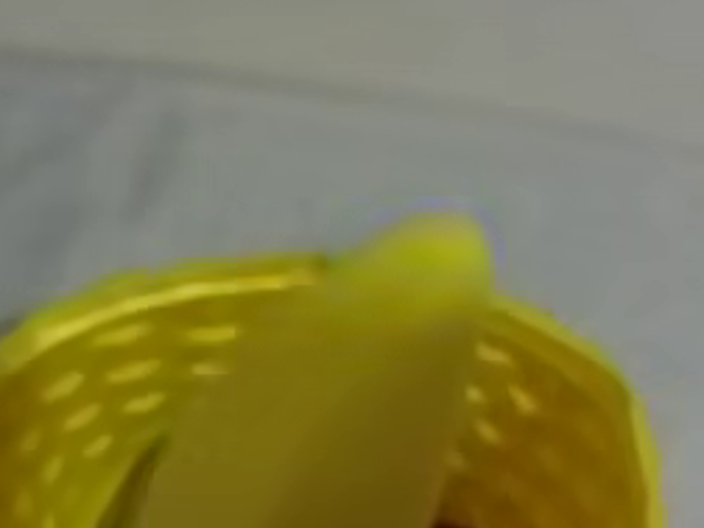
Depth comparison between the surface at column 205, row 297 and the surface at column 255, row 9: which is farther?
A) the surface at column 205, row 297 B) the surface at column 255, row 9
B
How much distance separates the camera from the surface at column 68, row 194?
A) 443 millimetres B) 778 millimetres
A
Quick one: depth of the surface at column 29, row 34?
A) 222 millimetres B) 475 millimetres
B
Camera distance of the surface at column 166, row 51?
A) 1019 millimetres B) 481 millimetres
B
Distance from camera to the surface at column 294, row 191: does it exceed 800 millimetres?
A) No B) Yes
A
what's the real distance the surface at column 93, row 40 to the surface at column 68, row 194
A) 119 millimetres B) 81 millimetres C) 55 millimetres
B
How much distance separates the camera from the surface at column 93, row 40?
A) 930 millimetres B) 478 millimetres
B
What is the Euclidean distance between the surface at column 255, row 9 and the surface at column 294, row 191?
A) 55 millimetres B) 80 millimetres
B
